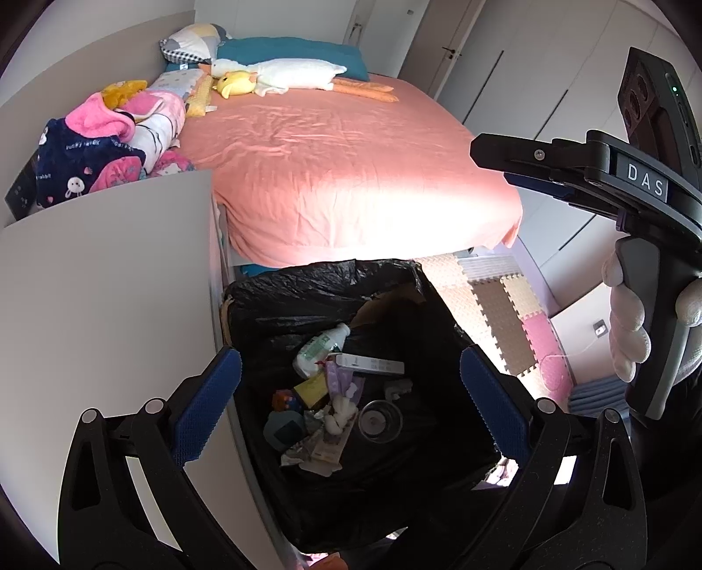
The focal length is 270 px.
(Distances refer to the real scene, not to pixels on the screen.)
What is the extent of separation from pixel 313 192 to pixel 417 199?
1.332 ft

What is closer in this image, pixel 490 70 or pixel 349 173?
pixel 349 173

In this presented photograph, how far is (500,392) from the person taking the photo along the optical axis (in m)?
0.07

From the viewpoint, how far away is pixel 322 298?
42.2cm

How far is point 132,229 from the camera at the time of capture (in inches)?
9.69

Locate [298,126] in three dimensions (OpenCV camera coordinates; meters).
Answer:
(-0.222, -0.625, 0.967)

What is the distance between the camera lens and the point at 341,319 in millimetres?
536

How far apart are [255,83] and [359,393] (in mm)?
1420

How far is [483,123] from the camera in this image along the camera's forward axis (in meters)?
1.92

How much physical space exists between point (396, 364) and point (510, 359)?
1013 millimetres

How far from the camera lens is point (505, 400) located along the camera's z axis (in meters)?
0.07

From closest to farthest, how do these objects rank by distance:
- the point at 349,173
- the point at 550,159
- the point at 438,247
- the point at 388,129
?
1. the point at 550,159
2. the point at 349,173
3. the point at 388,129
4. the point at 438,247

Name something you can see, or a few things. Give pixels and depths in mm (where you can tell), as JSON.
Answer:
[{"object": "black bag", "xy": [325, 285], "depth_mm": 409}, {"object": "clear plastic cup", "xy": [380, 421]}, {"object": "long white box", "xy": [371, 364], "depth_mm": 502}, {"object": "white bottle", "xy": [318, 349], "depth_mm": 497}]

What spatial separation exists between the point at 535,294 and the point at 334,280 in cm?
169.2

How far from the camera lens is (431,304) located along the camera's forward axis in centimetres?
42.2

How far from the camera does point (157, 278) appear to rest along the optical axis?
0.23 m

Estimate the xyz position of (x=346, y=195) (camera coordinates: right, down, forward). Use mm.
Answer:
(-20, -276, 866)

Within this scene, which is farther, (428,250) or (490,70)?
(490,70)
